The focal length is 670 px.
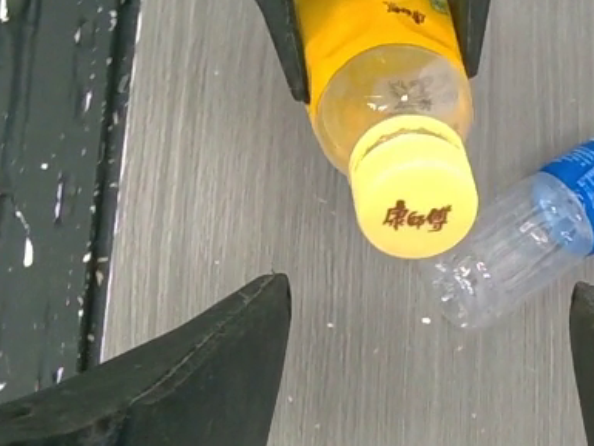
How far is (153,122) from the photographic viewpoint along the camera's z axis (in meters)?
0.420

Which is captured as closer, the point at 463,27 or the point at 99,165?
the point at 463,27

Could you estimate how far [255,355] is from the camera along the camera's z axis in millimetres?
128

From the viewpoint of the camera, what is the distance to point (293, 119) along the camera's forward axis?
43.0cm

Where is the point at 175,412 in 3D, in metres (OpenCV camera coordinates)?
(-0.015, 0.025, 0.092)

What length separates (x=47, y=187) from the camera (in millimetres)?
409

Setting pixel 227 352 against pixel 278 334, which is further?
pixel 278 334

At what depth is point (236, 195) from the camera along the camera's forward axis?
42.1 cm

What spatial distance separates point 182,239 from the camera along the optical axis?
16.35 inches

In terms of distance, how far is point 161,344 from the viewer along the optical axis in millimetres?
109

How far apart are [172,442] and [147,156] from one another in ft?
1.118

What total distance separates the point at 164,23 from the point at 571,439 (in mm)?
377

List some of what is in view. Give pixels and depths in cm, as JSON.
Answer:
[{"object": "yellow juice bottle", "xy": [375, 17], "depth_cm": 19.9}, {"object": "yellow cap", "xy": [414, 206], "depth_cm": 15.5}]

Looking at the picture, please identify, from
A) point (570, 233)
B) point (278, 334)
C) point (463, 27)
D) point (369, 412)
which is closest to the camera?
point (278, 334)

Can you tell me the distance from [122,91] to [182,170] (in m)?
0.057

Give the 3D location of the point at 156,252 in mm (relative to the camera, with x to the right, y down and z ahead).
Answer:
(-79, 17, 413)

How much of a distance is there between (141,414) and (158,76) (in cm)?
36.2

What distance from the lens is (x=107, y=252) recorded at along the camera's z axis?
16.18 inches
